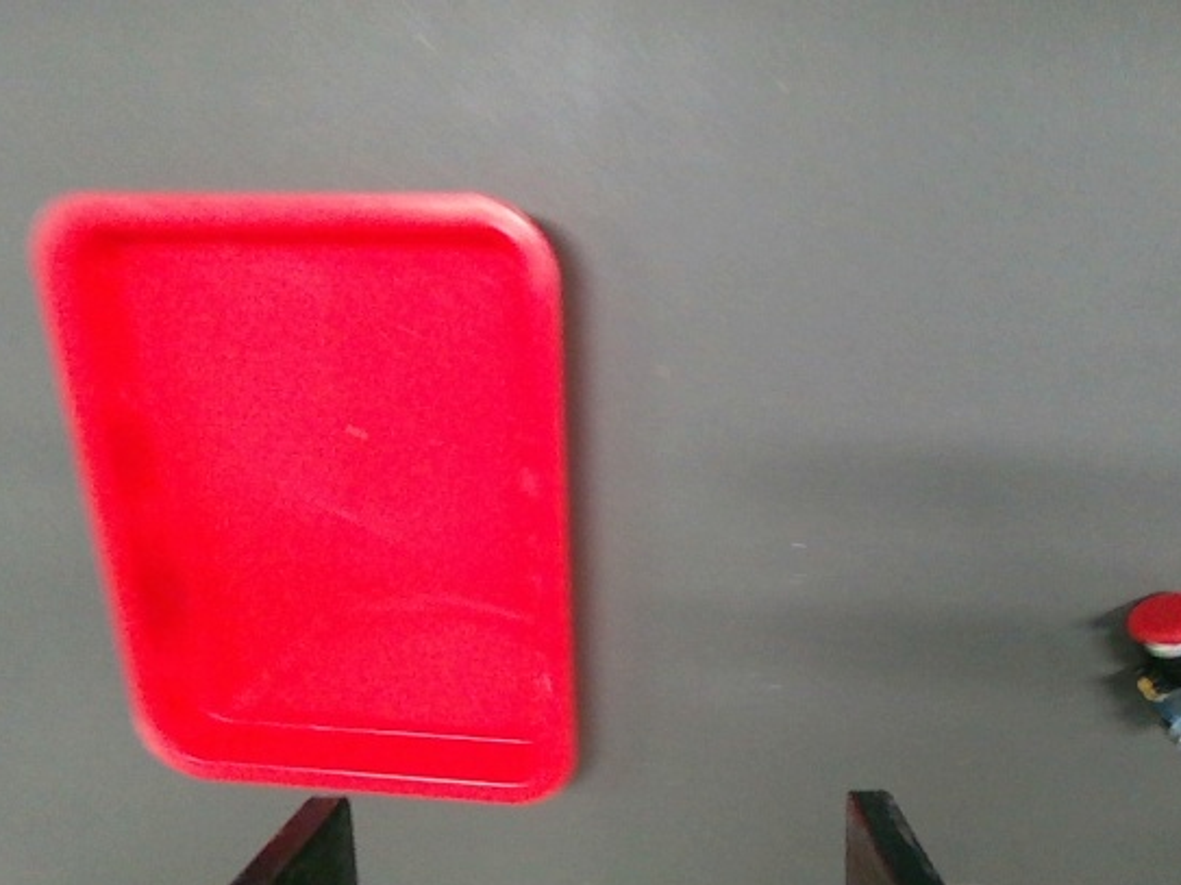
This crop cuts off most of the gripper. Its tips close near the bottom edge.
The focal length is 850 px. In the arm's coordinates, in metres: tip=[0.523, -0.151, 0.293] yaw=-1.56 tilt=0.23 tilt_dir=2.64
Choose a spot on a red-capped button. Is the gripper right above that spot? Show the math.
Red-capped button: at (1175, 618)
Where the gripper would land: (702, 486)
Error right in the picture ≈ 0.240 m
Error up in the picture ≈ -0.063 m
Picture right, in the arm's axes = (cos(yaw), sin(yaw)) = (cos(-1.56), sin(-1.56)) = (0.011, -1.000)
Picture up, in the arm's axes = (-sin(yaw), cos(yaw)) = (1.000, 0.011)
Move = error right * picture right + error up * picture up = 0.240 * (0.011, -1.000) + (-0.063) * (1.000, 0.011) = (-0.060, -0.241) m
Goal = tip + move = (0.523, -0.151) + (-0.060, -0.241) = (0.463, -0.392) m
Length of the move = sqrt((-0.060)^2 + (-0.241)^2) = 0.248 m
Lined up (within 0.02 m)? 0.248 >= 0.02, so no
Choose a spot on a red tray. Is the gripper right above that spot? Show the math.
Red tray: at (314, 381)
Where the gripper would land: (702, 486)
Error right in the picture ≈ -0.209 m
Error up in the picture ≈ 0.057 m
Picture right, in the arm's axes = (cos(yaw), sin(yaw)) = (cos(-1.56), sin(-1.56)) = (0.011, -1.000)
Picture up, in the arm's axes = (-sin(yaw), cos(yaw)) = (1.000, 0.011)
Move = error right * picture right + error up * picture up = -0.209 * (0.011, -1.000) + 0.057 * (1.000, 0.011) = (0.055, 0.210) m
Goal = tip + move = (0.523, -0.151) + (0.055, 0.210) = (0.578, 0.059) m
Length of the move = sqrt(0.055^2 + 0.210^2) = 0.217 m
Lined up (within 0.02 m)? 0.217 >= 0.02, so no
